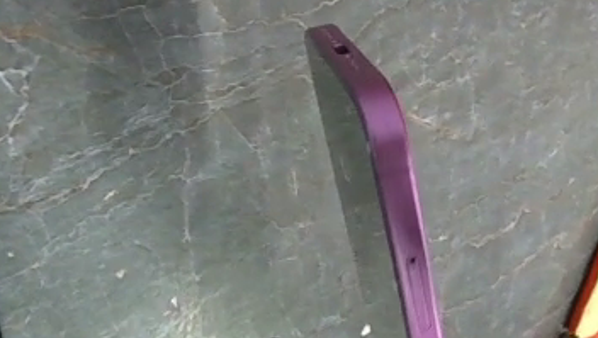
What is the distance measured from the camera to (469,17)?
28.3 cm

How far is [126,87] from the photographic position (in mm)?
206

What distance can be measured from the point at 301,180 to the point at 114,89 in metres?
0.079

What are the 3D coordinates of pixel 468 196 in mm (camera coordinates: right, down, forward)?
(79, 13, 337)

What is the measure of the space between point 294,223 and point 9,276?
9.7cm

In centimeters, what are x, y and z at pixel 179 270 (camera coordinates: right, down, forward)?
(-3.8, 3.3, 24.4)

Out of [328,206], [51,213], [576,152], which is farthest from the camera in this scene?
[576,152]

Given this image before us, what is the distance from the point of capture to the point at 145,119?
0.214m

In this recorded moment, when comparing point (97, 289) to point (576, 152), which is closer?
point (97, 289)

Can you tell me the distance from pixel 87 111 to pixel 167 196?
3.8 centimetres

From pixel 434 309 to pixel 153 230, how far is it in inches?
4.22

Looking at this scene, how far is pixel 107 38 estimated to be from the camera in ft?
0.648

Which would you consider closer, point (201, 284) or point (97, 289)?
point (97, 289)

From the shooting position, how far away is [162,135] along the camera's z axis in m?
0.219

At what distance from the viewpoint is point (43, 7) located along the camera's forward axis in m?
0.185

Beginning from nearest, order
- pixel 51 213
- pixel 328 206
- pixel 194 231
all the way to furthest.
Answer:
pixel 51 213, pixel 194 231, pixel 328 206

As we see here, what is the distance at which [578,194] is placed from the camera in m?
0.415

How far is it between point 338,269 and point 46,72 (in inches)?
5.72

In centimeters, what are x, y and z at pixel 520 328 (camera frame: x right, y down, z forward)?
(14.1, 10.2, 44.6)

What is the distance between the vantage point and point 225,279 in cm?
25.9

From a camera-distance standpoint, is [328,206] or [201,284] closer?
[201,284]

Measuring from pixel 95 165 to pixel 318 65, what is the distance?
76mm

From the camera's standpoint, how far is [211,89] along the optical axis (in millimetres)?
223
